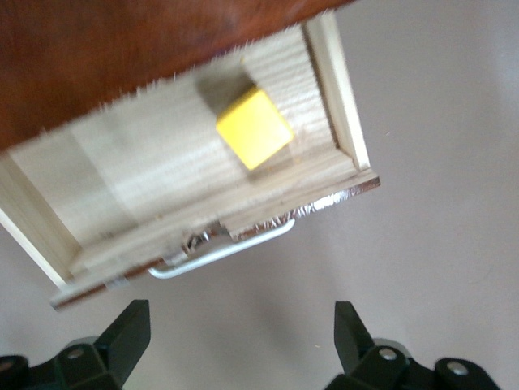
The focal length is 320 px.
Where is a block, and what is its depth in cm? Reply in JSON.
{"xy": [254, 128], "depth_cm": 26.0}
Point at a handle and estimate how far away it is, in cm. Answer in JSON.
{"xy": [223, 252], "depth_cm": 32.7}
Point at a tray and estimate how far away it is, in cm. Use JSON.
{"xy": [122, 171], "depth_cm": 31.3}
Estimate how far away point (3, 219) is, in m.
0.274
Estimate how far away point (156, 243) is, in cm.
30.3
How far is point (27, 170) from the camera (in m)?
0.303
